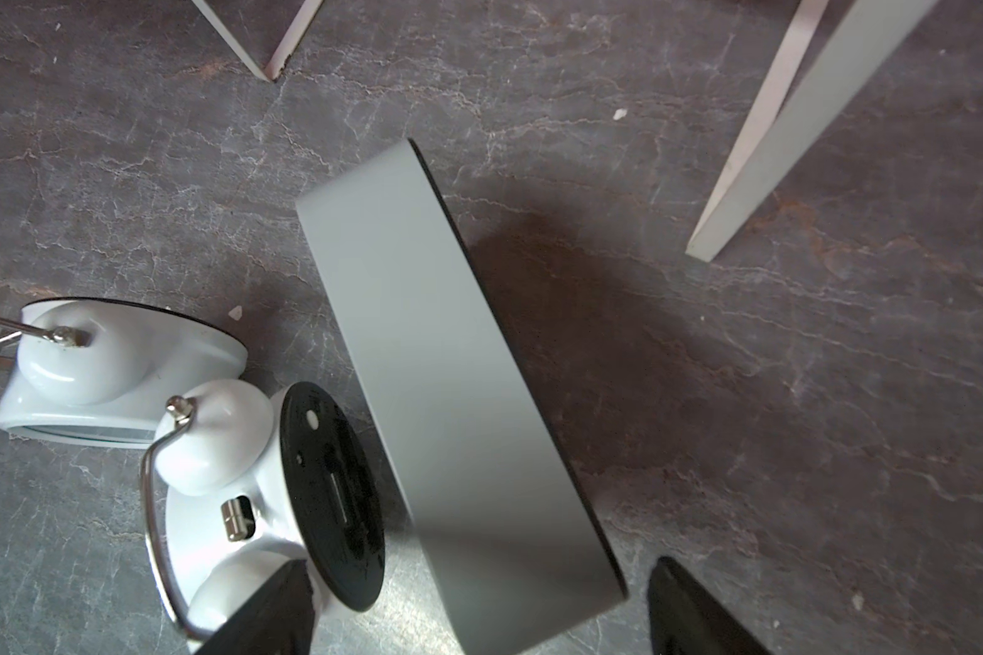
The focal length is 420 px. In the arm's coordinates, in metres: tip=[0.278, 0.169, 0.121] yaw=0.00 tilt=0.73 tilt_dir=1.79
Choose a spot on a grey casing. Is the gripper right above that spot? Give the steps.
Grey casing: at (525, 568)
Where the gripper would land: (482, 577)
Error right in the image ≈ 0.010 m
Error up in the image ≈ 0.002 m
Image right, in the arm's axes = (cos(yaw), sin(yaw)) = (cos(0.00), sin(0.00)) = (1.000, 0.000)
Image up, in the arm's axes = (-sin(yaw), cos(yaw)) = (0.000, 1.000)
Move = error right × image right + error up × image up = 0.010 × (1.000, 0.000) + 0.002 × (0.000, 1.000) = (0.010, 0.002) m
Goal = tip + move = (0.278, 0.169) + (0.010, 0.002) = (0.288, 0.171) m
Distance to move = √(0.010² + 0.002²) = 0.010 m
Lined up (within 0.02 m)? 0.010 < 0.02, so yes
